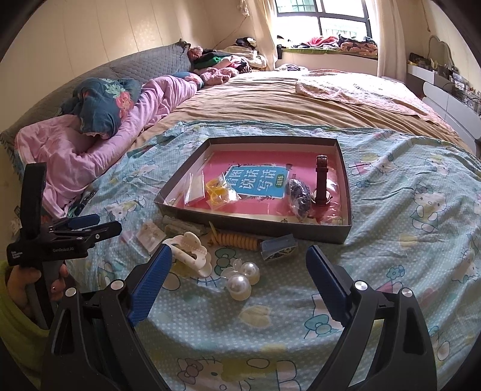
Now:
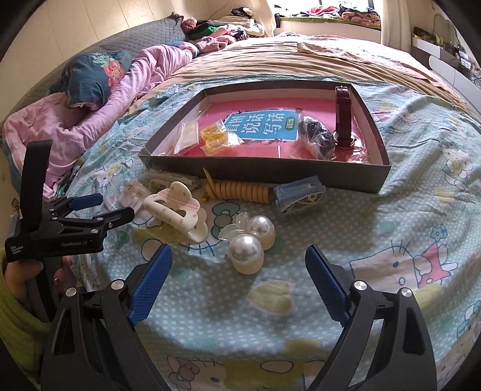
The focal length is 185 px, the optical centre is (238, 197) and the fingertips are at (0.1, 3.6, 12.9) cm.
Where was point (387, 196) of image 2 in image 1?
[351, 245]
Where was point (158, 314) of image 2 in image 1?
[174, 326]
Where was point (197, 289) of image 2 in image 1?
[204, 309]
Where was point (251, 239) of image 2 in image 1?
[243, 277]
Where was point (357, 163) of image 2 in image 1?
[325, 224]
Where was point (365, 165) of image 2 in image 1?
[331, 226]
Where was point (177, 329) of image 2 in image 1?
[189, 336]
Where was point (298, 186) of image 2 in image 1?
[278, 241]
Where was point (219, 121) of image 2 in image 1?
[221, 175]
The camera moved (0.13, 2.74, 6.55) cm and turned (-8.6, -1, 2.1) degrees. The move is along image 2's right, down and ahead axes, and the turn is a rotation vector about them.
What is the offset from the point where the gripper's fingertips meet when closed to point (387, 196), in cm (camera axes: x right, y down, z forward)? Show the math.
In image 1: (351, 245)
Lens distortion: too large to triangulate
Estimated depth ≈ 14.2 cm
Right of the camera ≈ 15.1 cm
Down from the camera ≈ -0.1 cm
From the fingertips = (right, down, depth) - fingertips = (15.1, -0.1, 14.2) - (0.1, 3.6, 12.9) = (15.0, -3.7, 1.3) cm
Is that point where the fingertips would close? no
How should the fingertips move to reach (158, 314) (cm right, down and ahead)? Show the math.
In image 1: (174, 326)
Lens distortion: noticeable, but triangulation still works here
With the camera's turn undone = (174, 326) rotated by (8.6, 1, -2.1) degrees = (187, 290)
Parallax in x = 187 - 158 = 29 px
Pixels from centre = 187 - 238 = -51 px
Depth = (focal length · move right - pixels from centre · move ahead) / parallax = (185 · 0.13 - (-51) · 6.55) / 29 = (24.05 - (-334.05)) / 29 = 358.1 / 29 = 12.3 cm
Right of the camera ≈ -6.8 cm
Down from the camera ≈ 9.9 cm
From the fingertips = (right, down, depth) - fingertips = (-6.8, 9.9, 12.3) - (0.1, 3.6, 12.9) = (-6.9, 6.3, -0.6) cm
Is that point where the fingertips would close? no
